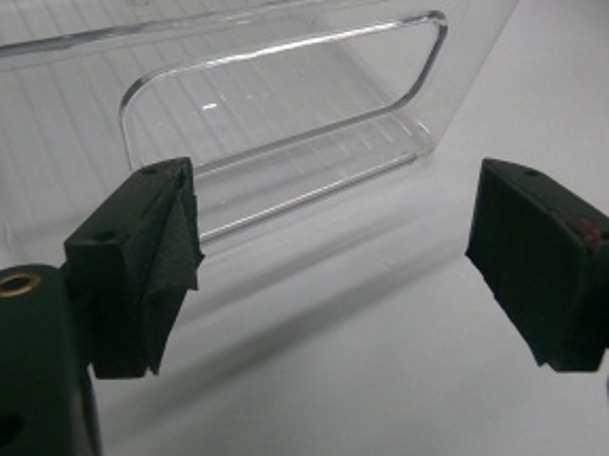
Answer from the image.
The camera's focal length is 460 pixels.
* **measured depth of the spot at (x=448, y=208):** 0.173 m.
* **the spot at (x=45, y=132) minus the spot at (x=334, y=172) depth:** -0.087 m.
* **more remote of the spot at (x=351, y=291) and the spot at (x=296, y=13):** The spot at (x=351, y=291).
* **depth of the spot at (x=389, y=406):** 0.130 m.
